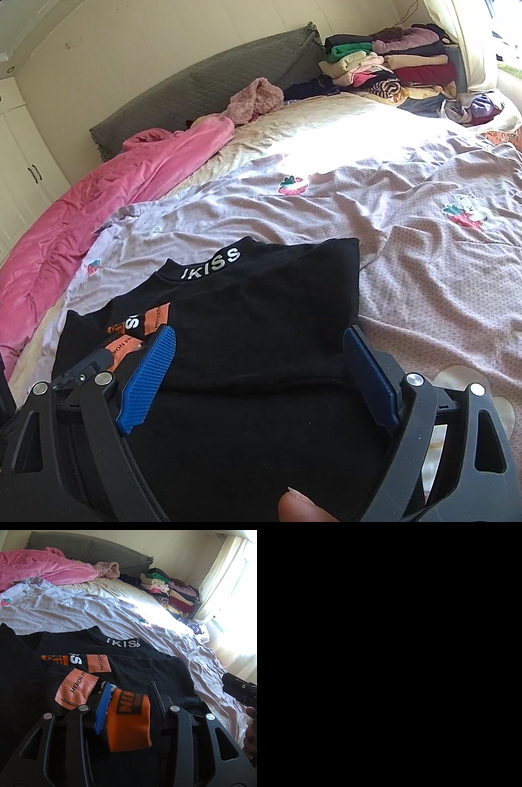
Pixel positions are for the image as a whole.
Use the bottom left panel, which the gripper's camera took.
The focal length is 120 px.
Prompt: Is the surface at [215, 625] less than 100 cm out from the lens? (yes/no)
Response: no

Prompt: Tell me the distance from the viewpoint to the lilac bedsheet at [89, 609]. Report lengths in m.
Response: 0.371 m

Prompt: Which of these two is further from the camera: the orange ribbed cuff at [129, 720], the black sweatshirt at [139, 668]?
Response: the black sweatshirt

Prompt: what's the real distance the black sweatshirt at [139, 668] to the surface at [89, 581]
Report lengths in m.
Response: 0.971 m

